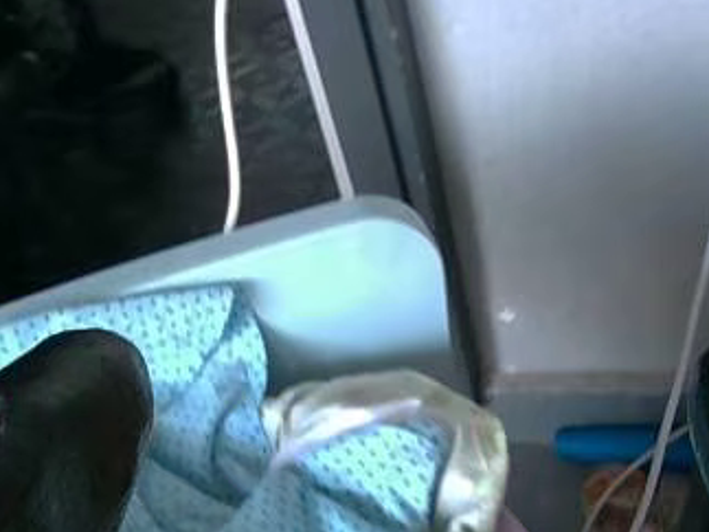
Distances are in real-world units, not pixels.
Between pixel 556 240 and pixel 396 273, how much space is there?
0.531 meters

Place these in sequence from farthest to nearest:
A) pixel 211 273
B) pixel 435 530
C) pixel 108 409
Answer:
pixel 211 273 → pixel 435 530 → pixel 108 409

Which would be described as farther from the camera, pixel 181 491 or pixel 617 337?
pixel 617 337

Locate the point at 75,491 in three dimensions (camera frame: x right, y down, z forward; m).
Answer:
(-0.025, 0.020, 0.078)

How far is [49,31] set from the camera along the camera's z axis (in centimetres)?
99.6

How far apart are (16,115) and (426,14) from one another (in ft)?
1.778

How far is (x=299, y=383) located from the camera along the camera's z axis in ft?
1.359

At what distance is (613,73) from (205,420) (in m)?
0.576

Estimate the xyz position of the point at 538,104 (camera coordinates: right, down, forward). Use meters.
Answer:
(0.170, -0.148, 0.827)

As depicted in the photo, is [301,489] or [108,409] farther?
[301,489]

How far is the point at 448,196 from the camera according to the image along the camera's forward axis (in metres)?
0.919

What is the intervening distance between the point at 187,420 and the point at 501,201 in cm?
57.7

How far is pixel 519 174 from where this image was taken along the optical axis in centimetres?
87.7

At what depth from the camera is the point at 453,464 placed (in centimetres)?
32.6

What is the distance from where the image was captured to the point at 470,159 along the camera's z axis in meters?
0.887

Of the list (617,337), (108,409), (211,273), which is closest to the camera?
(108,409)

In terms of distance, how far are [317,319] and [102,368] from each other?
0.327 meters

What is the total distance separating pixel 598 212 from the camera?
89.1 cm

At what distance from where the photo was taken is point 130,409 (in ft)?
0.315

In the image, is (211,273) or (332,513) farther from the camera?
(211,273)

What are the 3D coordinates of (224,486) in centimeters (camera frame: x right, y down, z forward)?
(-5.5, 9.3, 36.8)

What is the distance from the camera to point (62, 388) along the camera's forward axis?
80 millimetres

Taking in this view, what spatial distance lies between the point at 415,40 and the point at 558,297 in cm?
32.0
